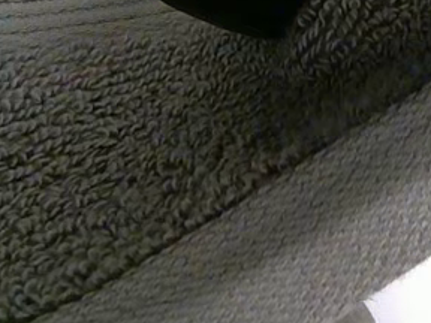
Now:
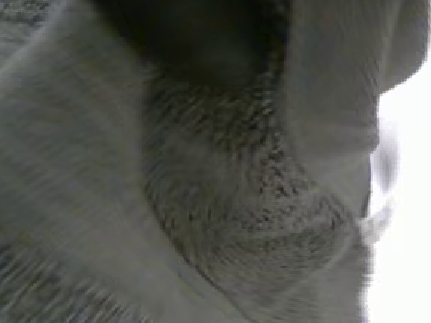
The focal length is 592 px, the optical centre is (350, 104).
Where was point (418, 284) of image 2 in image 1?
out of view
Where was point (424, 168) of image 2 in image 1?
out of view
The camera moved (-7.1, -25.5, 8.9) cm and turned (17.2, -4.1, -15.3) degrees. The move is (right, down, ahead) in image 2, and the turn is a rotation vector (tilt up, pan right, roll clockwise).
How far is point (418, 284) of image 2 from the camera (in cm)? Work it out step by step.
Match in image 1: out of view, so can't triangulate
Estimated depth ≈ 34.7 cm
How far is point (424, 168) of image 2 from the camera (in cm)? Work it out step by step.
Match in image 1: out of view, so can't triangulate
Estimated depth ≈ 43.2 cm
